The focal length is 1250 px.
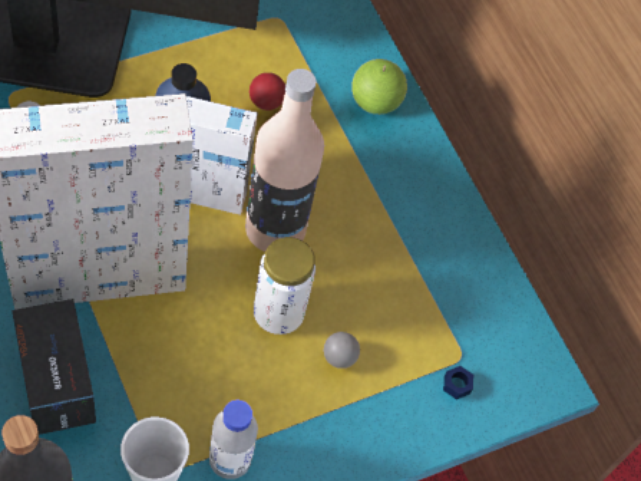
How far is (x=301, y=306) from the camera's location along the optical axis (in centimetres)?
142.7

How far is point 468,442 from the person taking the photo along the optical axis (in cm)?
144.1

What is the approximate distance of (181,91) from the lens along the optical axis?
1463 millimetres

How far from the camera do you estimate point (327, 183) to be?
159.2cm

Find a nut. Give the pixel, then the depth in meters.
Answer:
[461, 375], 1.473 meters

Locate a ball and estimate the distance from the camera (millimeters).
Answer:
(342, 349), 1433 millimeters

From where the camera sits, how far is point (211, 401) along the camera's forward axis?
142.6cm

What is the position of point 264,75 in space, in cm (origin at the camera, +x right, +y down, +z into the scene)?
(-7.2, -21.2, 160.6)

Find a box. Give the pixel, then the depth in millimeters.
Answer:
[220, 154], 1447 millimeters

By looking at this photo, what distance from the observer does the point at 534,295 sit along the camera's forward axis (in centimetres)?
154.9

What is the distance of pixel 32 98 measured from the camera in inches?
63.07

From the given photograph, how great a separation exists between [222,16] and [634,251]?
1.957 ft

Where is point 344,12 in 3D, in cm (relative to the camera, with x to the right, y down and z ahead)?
(3.4, -31.6, 173.7)

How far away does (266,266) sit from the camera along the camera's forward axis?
1.37 metres
